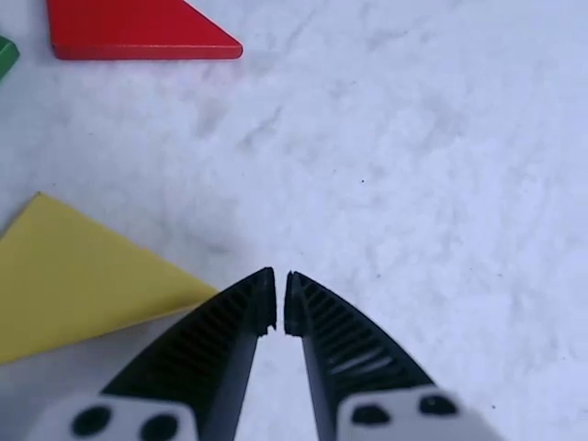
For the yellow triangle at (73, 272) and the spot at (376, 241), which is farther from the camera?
The spot at (376, 241).
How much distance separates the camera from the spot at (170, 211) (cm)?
15.0 cm.
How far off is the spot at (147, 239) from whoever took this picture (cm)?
14.5 cm.
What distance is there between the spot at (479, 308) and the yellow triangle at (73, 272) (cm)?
15.7 cm.
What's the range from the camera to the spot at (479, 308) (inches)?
7.0 in.
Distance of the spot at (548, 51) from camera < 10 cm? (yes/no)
No.
